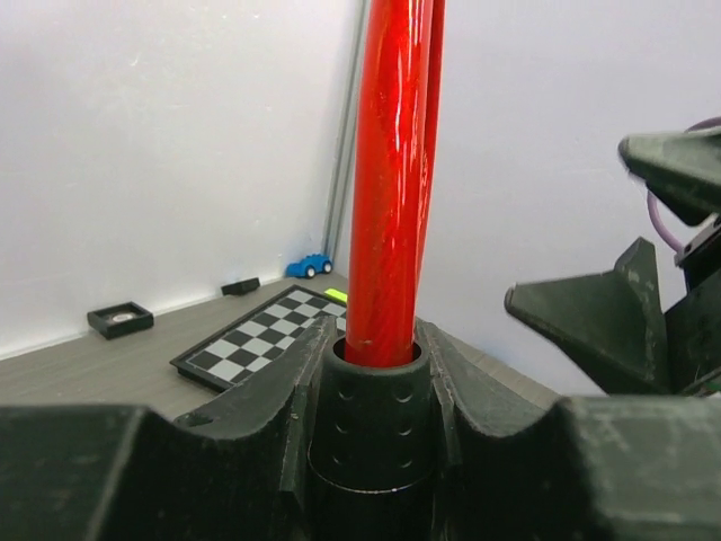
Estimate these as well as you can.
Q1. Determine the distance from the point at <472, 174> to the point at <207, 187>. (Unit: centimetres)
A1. Straight line: 44.8 centimetres.

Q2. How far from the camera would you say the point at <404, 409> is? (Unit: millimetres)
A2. 82 millimetres or so.

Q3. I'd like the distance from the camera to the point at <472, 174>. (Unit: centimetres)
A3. Somewhere near 83.9 centimetres.

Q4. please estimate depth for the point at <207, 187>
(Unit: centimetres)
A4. Somewhere near 81.6 centimetres.

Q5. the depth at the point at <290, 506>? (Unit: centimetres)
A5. It's roughly 9.3 centimetres from the lens.

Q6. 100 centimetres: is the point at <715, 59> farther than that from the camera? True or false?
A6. False

